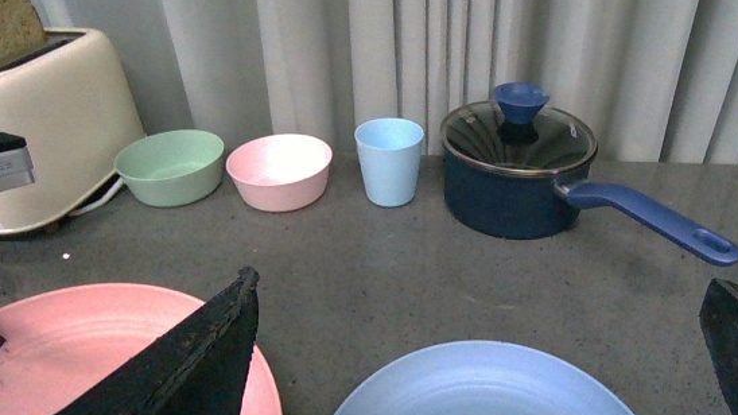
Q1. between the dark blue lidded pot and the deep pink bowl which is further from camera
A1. The deep pink bowl

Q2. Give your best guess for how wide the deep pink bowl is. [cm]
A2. Roughly 11.2cm

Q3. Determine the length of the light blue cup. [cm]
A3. Roughly 10.6cm

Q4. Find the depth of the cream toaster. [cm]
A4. Roughly 54.5cm

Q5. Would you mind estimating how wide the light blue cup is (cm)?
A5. Roughly 6.6cm

